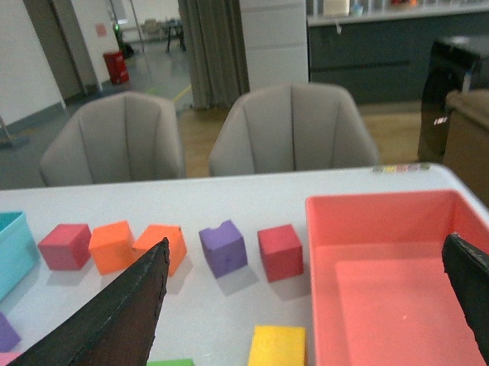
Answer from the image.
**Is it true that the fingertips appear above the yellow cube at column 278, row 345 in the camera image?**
yes

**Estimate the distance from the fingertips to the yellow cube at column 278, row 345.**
29.8 centimetres

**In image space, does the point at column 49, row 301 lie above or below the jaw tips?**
below

